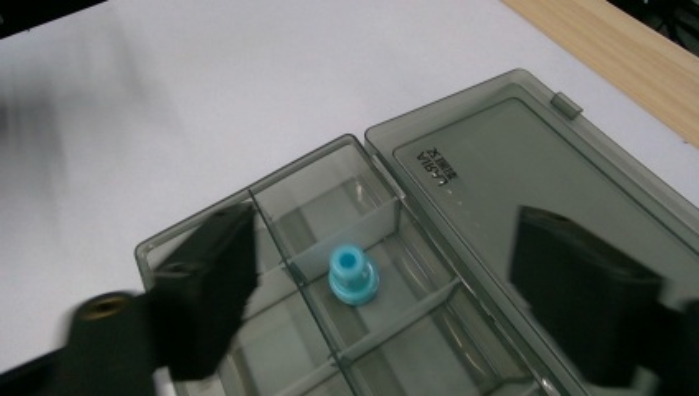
Question: is the camera less than 23 inches away from the surface at x=200, y=210
A) Yes
B) No
Answer: A)

Question: I'd like to know the distance between the surface at x=231, y=372 and the surface at x=675, y=177.
A) 10.9 inches
B) 5.8 inches
Answer: A)

Question: Estimate depth: the blue cap at x=353, y=276.
A) 6.6 inches
B) 10.4 inches
C) 16.6 inches
D) 4.2 inches
Answer: A)

Question: Which is closer to the camera if you compare the surface at x=211, y=254 and the surface at x=406, y=378?
A) the surface at x=211, y=254
B) the surface at x=406, y=378
Answer: A)

